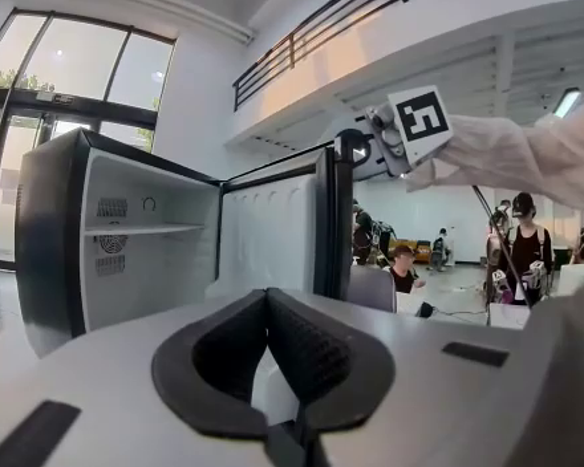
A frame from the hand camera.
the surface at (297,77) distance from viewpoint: 1.80m
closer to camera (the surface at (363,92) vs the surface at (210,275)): the surface at (210,275)
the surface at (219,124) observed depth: 3.06m
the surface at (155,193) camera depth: 0.50m
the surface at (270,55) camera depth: 2.33m
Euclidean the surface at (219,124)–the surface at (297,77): 1.89m
